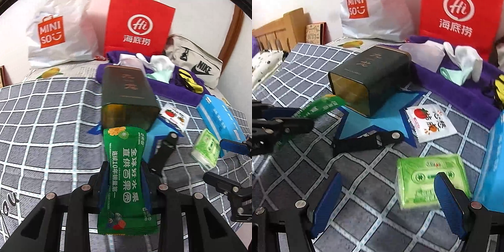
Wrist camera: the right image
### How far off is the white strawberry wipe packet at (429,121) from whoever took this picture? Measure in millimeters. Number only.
210

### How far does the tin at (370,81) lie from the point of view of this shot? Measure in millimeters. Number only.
187

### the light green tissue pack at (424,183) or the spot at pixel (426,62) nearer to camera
light green tissue pack at (424,183)

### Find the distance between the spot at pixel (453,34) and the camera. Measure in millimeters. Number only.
333

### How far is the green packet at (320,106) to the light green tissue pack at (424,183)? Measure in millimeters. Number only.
147

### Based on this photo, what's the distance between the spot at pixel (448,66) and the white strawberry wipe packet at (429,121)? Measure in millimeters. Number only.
203

